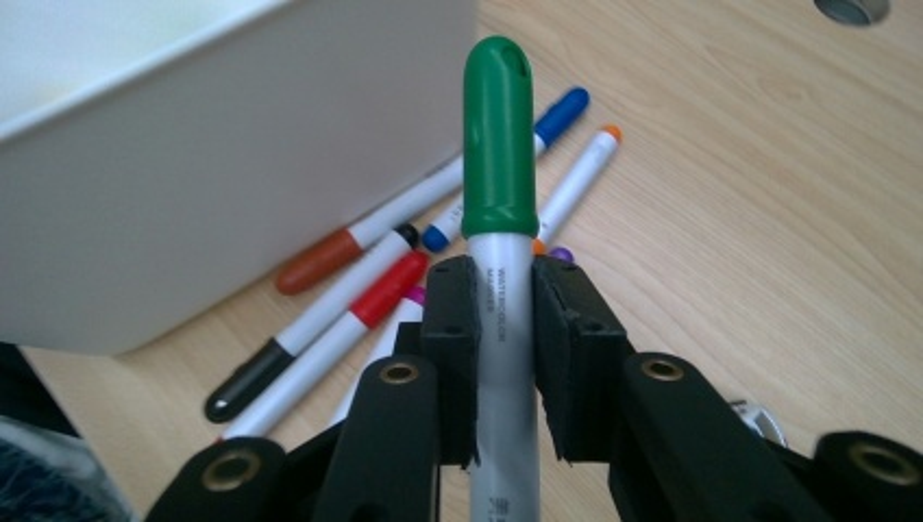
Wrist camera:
**Question:** When you look at this photo, can you tell me which of the two, the bin at (197, 164) or the green-capped marker at (499, 140), is positioned farther away from the camera that took it? Reply in plain English.
**Answer:** When the bin at (197, 164) and the green-capped marker at (499, 140) are compared by camera distance, the farther is the bin.

**Question:** What would you say the width of the green-capped marker at (499, 140) is in millimeters? Reply in plain English.
**Answer:** The physical width of the green-capped marker at (499, 140) comes out to 17 millimetres.

